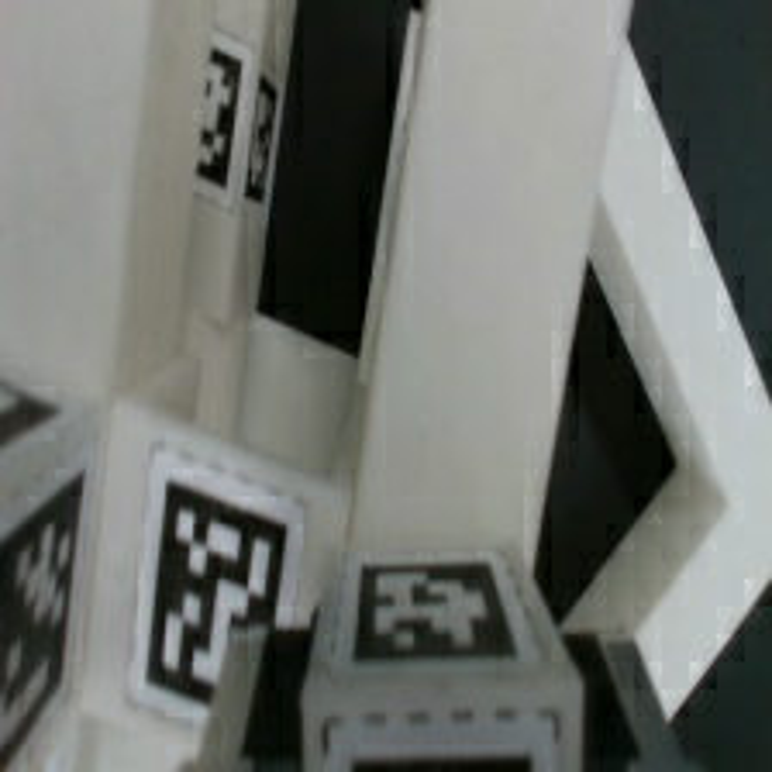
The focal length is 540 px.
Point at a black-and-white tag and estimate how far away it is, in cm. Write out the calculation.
Pixel: (222, 549)
Opposite edges: (144, 582), (291, 597)
Apparent size = sqrt((291 - 144)**2 + (597 - 582)**2) = 148 px
True size ~ 2.4 cm
Distance = focal length * true size / apparent size = 540 * 2.4 / 148 = 8.8 cm
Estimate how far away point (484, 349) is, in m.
0.087
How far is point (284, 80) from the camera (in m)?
0.176
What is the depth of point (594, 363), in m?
0.188
